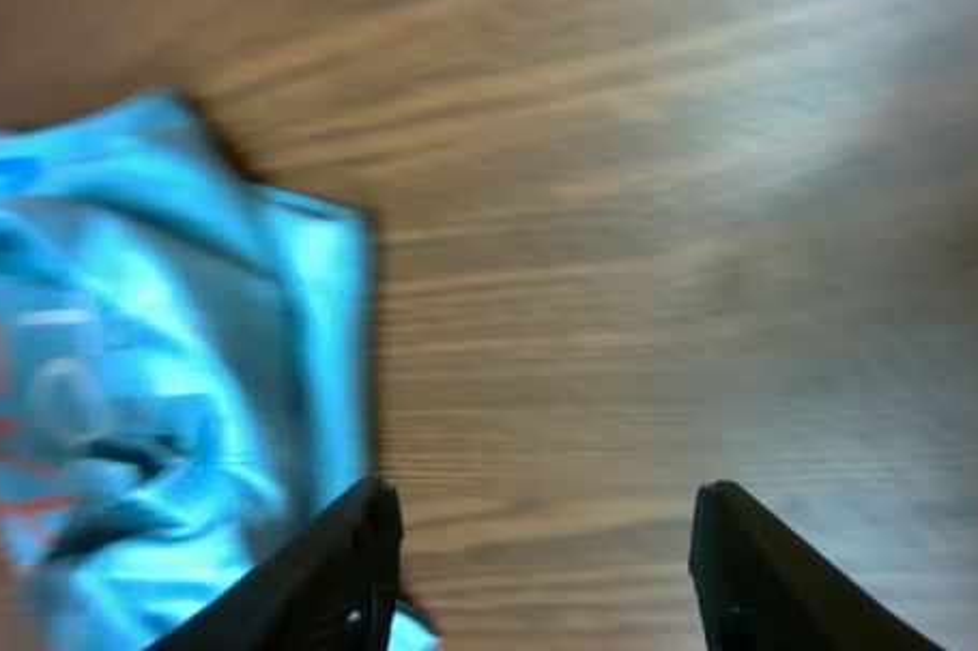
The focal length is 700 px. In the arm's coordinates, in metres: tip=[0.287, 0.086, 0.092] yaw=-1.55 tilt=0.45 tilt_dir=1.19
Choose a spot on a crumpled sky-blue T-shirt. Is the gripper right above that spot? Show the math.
Crumpled sky-blue T-shirt: pixel (102, 372)
Where the gripper would land: (702, 304)
Offset right in the picture ≈ -0.221 m
Offset up in the picture ≈ -0.050 m
Picture right, in the arm's axes = (cos(yaw), sin(yaw)) = (cos(-1.55), sin(-1.55)) = (0.021, -1.000)
Picture up, in the arm's axes = (-sin(yaw), cos(yaw)) = (1.000, 0.021)
Move = offset right * picture right + offset up * picture up = -0.221 * (0.021, -1.000) + (-0.050) * (1.000, 0.021) = (-0.055, 0.220) m
Goal = tip + move = (0.287, 0.086) + (-0.055, 0.220) = (0.232, 0.306) m
Distance to move = sqrt((-0.055)^2 + 0.220^2) = 0.227 m
Lined up (within 0.02 m)? 0.227 >= 0.02, so no
